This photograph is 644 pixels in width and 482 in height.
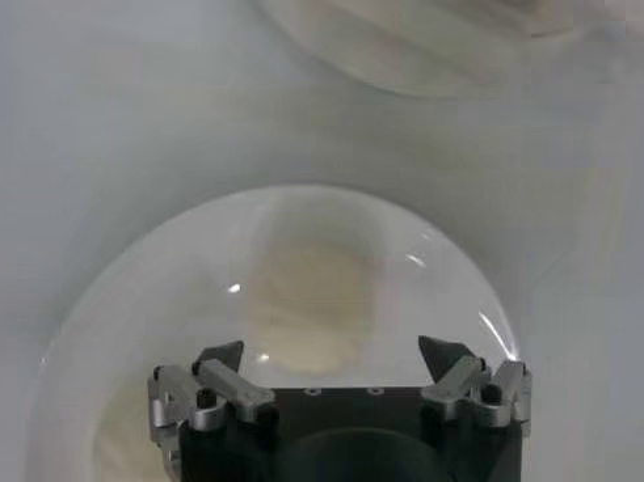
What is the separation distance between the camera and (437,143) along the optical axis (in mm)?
308

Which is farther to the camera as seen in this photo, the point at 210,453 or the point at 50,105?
the point at 50,105

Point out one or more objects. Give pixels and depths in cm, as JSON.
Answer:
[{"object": "plate", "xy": [127, 328], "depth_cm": 24.3}]

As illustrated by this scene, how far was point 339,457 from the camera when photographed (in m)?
0.127

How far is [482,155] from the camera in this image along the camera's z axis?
1.039 ft

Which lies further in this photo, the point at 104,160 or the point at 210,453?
the point at 104,160

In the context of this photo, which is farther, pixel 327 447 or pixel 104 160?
pixel 104 160

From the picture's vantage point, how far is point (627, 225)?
0.349 m

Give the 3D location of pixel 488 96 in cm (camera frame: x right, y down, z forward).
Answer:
(12.1, -10.6, 31.8)

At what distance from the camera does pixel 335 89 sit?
28.9 centimetres

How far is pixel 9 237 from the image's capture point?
240 mm

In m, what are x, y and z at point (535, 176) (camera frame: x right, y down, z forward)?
(0.161, -0.049, 0.328)

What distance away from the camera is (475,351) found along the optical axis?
11.56 inches

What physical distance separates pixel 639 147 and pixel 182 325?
0.375 meters

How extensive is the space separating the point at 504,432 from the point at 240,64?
0.807ft

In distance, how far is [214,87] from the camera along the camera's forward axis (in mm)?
270

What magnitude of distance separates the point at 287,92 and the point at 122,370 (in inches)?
7.79

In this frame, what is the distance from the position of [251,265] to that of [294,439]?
13.9 cm
